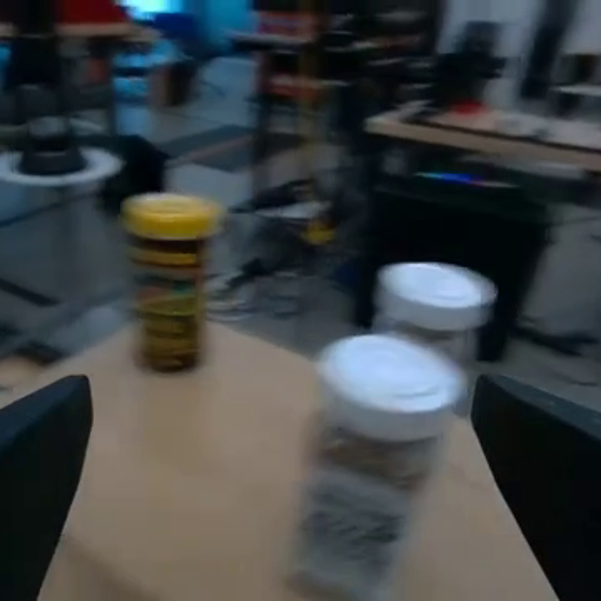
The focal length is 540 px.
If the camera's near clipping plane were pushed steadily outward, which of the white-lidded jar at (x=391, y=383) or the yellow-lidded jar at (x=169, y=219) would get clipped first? The white-lidded jar
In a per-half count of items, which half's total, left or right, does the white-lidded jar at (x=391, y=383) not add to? Left
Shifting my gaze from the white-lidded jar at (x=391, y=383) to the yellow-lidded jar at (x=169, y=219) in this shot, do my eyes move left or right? Left
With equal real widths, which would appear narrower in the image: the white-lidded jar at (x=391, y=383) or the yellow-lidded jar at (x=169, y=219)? The yellow-lidded jar
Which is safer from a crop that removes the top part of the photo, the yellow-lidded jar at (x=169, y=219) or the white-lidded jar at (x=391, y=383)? The white-lidded jar
